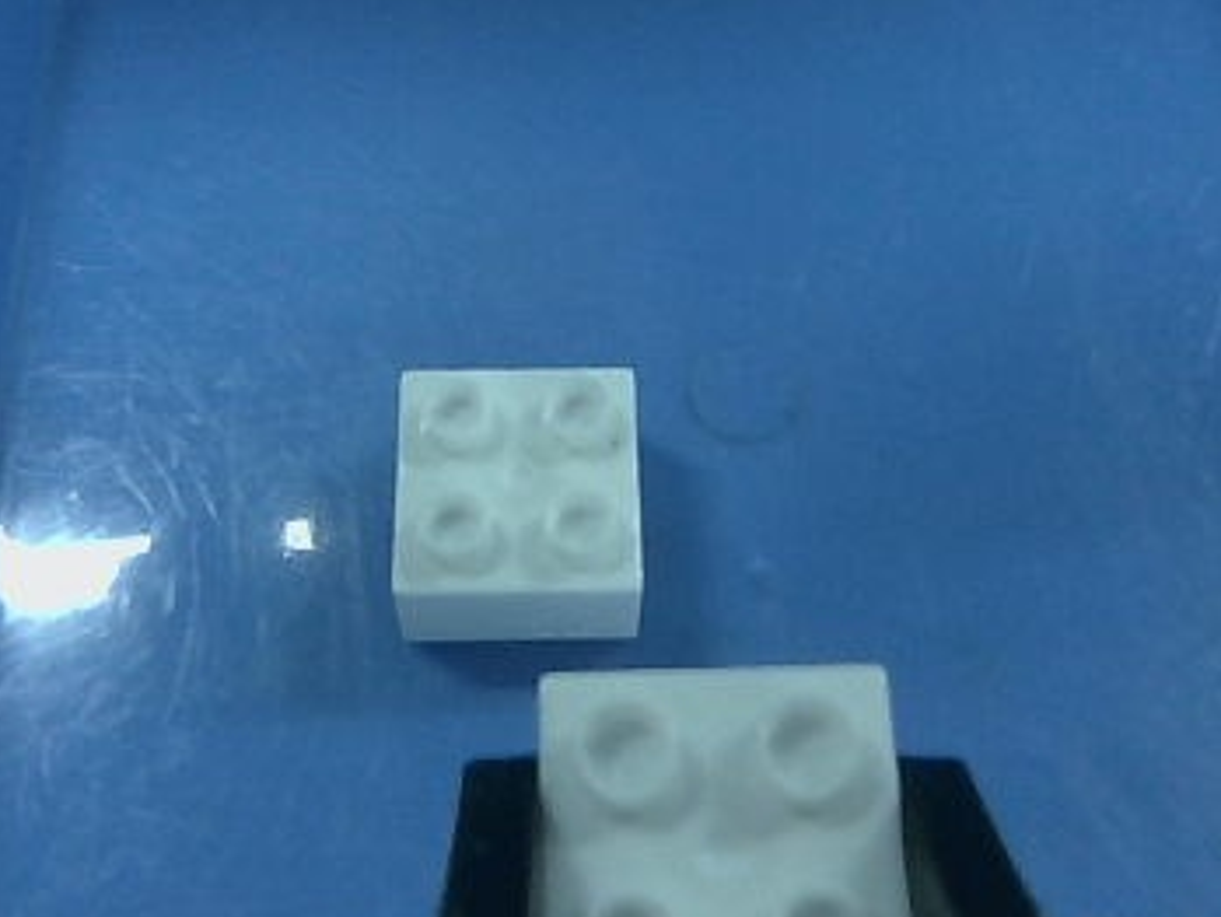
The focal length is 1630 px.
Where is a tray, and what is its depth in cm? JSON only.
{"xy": [1033, 61], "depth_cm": 27.4}
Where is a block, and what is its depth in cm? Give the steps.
Position in the image: (722, 869)
Endpoints: (538, 867), (902, 857)
Span in pixels = √((902 - 538)² + (867 - 857)²) = 364 px
Real span ≈ 3.1 cm
Distance from the camera = focal length · real span / span in pixels = 1630 · 3.1 / 364 = 13.9 cm
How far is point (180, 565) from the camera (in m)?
0.225
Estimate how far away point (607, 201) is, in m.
0.258
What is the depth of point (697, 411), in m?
0.239
